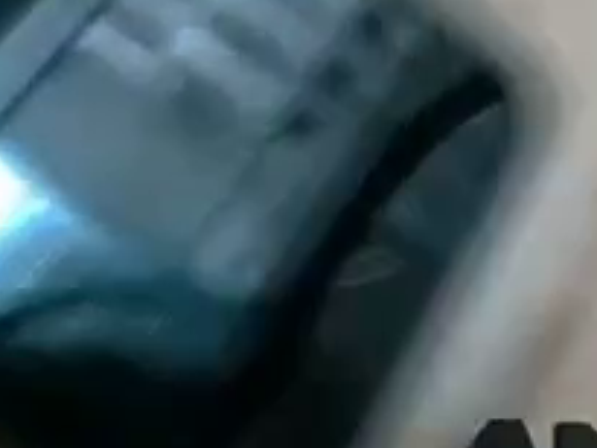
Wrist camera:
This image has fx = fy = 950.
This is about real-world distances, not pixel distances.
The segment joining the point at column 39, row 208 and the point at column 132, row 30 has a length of 2.3 cm.
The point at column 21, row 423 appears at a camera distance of 10.1 cm.
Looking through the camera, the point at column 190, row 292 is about 10.8 cm away.
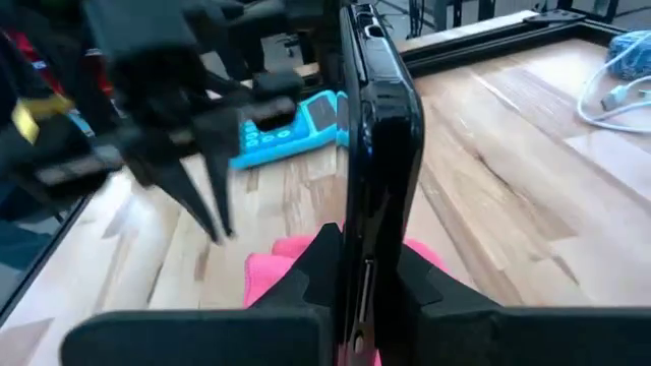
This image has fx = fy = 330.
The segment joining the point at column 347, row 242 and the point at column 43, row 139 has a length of 20.9 cm.
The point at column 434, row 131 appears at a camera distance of 37.9 cm.
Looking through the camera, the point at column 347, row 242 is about 6.6 cm away.
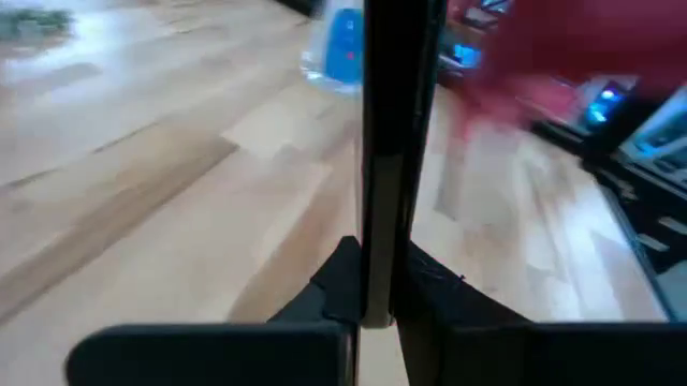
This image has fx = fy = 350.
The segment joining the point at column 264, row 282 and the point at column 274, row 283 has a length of 0.5 cm.
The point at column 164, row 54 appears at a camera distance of 32.7 cm.
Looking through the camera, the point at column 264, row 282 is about 18.9 cm away.
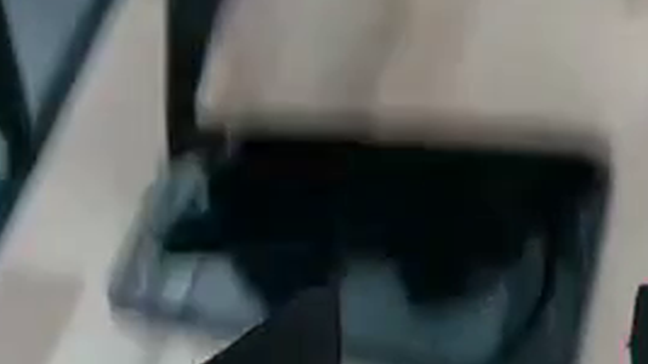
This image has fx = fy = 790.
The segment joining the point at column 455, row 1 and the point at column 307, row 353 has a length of 20.3 cm.
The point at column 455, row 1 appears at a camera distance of 26.3 cm.
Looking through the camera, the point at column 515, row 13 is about 24.8 cm away.
